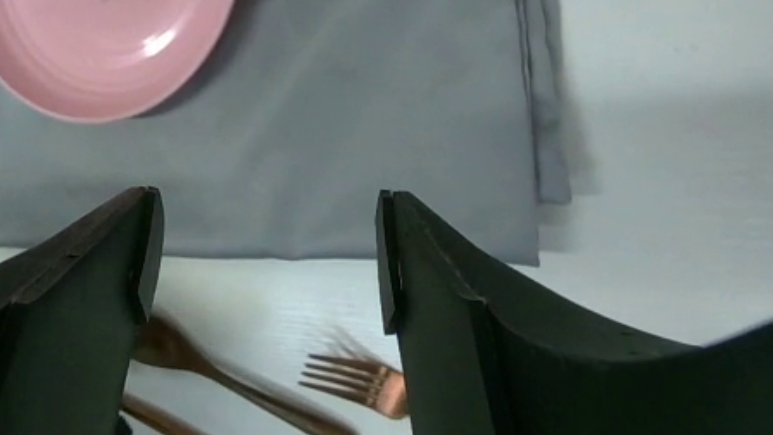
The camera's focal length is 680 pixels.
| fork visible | YES |
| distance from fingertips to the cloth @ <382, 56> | 19 cm |
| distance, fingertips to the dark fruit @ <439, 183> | No dark fruit in view |
